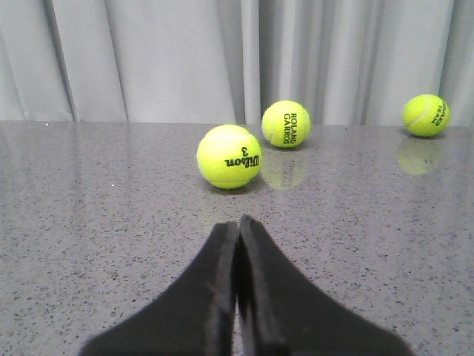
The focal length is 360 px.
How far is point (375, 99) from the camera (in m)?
0.642
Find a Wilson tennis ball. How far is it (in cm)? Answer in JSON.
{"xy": [229, 152], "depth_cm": 35.6}
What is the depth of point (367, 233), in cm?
30.7
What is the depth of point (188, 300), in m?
0.073
